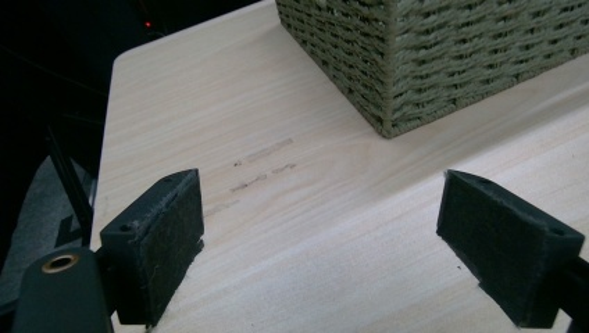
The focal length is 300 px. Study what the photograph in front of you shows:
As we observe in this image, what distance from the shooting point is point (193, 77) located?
0.351 meters

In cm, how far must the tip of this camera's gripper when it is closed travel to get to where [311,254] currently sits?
8.2

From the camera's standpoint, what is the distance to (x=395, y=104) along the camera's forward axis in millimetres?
206

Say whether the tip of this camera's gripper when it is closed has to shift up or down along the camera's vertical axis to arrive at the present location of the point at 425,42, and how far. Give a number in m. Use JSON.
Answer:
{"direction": "up", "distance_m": 0.084}

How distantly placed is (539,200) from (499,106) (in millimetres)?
84

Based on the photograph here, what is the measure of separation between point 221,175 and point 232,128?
0.055 meters

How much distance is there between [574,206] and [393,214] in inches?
3.84

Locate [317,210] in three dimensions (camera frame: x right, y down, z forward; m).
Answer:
(0.015, 0.029, 0.201)

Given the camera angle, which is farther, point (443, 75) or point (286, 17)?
point (286, 17)

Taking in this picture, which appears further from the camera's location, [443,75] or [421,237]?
[443,75]

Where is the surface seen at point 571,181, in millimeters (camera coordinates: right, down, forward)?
(164, 8, 177)

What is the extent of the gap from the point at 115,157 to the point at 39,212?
1.097 metres

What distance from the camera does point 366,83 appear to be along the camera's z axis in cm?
22.2

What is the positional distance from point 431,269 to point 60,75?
119.3cm

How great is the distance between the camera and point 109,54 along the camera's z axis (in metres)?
1.041

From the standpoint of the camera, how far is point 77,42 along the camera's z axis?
0.982 metres

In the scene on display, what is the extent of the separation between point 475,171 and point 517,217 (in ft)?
0.461

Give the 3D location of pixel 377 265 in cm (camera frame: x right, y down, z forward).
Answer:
(4.7, 5.6, 17.0)

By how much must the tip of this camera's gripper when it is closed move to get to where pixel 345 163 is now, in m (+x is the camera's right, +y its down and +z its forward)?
(0.028, -0.010, 0.109)

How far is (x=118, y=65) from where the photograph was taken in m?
0.416

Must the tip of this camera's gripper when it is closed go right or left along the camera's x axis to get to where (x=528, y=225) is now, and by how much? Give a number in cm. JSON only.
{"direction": "right", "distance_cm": 4.3}

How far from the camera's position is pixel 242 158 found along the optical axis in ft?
0.813

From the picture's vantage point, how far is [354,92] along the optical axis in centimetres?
24.7

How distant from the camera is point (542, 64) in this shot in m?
0.231

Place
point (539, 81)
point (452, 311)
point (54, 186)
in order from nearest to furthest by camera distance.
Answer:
1. point (452, 311)
2. point (539, 81)
3. point (54, 186)

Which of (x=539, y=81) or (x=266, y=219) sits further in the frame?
(x=539, y=81)

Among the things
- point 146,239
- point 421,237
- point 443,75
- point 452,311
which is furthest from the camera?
point 443,75
